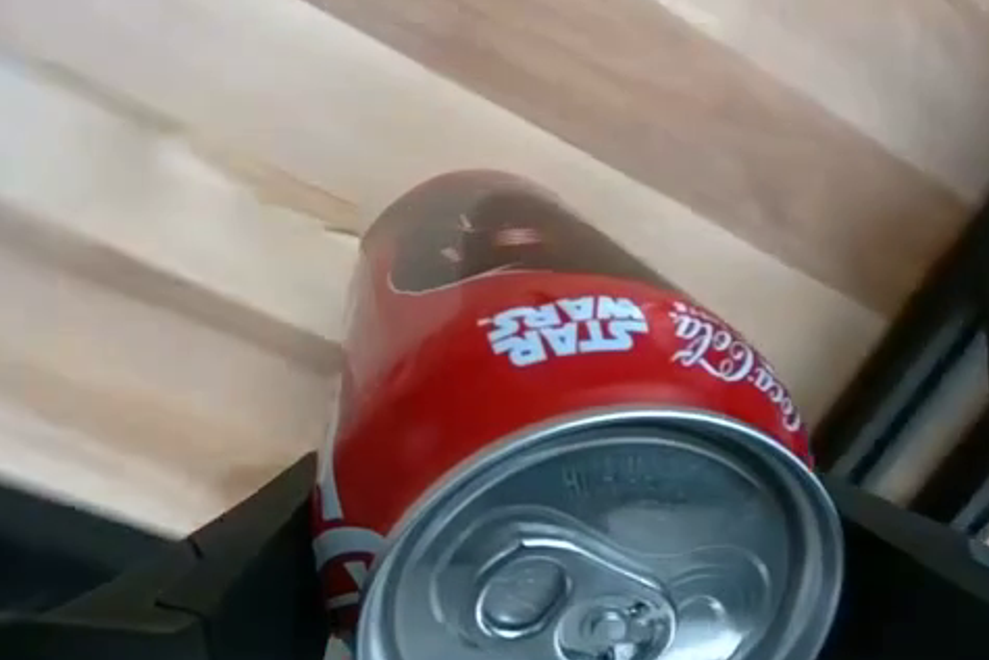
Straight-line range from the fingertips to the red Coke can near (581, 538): 3.7 centimeters.
